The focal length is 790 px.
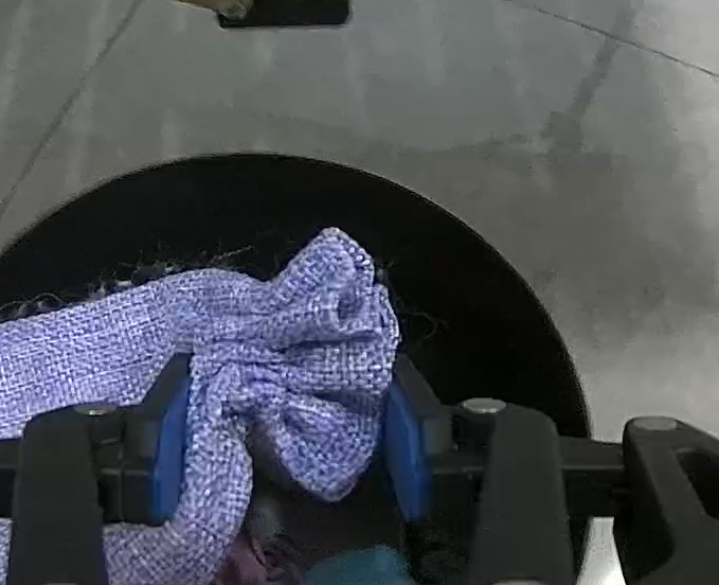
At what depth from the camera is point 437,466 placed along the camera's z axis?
102 mm

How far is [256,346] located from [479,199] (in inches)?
18.87

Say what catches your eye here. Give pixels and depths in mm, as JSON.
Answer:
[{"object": "crumpled lilac woven cloth", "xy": [287, 353], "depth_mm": 146}, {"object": "round black bin", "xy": [499, 289], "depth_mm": 275}]

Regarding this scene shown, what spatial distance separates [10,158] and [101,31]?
0.148 m

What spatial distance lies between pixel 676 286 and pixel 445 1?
331 mm

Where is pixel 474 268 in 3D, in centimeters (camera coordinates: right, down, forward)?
(4.1, -0.8, 27.8)

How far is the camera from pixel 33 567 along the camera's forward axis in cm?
6.7

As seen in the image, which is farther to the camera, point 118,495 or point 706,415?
point 706,415

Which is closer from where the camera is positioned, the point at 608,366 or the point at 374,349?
the point at 374,349

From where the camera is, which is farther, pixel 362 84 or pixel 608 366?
pixel 362 84

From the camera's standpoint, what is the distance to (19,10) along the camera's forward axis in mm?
639

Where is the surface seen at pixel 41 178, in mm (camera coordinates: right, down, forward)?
(-244, -84, 570)

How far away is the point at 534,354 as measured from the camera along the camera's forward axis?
27.0 cm

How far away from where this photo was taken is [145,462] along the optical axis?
98 mm

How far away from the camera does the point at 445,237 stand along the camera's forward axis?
0.913 feet

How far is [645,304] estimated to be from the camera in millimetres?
583

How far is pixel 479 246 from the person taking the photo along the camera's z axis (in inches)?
10.58

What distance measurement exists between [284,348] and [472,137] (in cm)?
51.2
